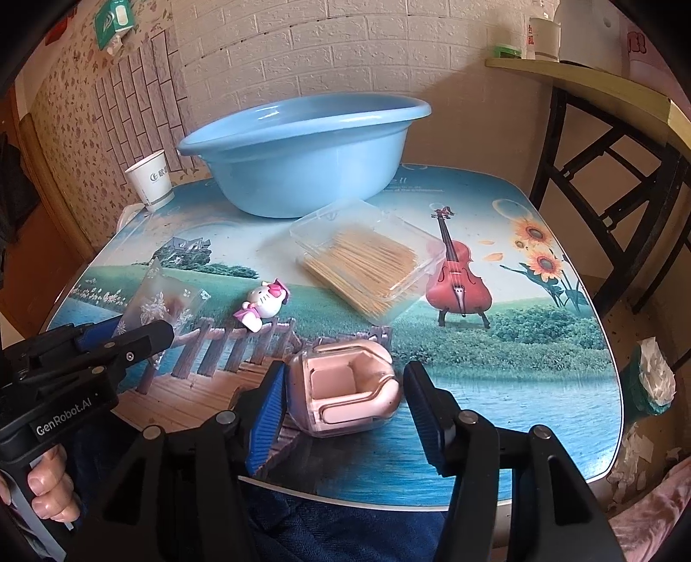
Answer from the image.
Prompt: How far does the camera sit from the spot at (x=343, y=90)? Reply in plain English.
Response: The spot at (x=343, y=90) has a depth from the camera of 540 millimeters.

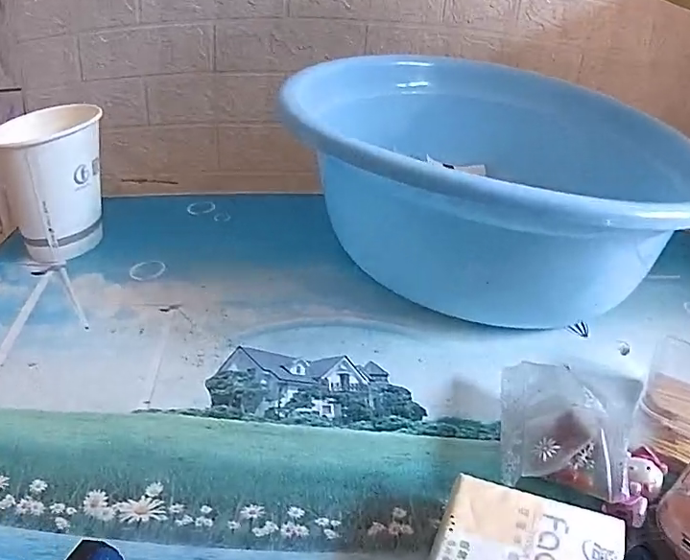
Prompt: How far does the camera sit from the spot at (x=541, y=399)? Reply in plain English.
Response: The spot at (x=541, y=399) has a depth from the camera of 218 millimeters.

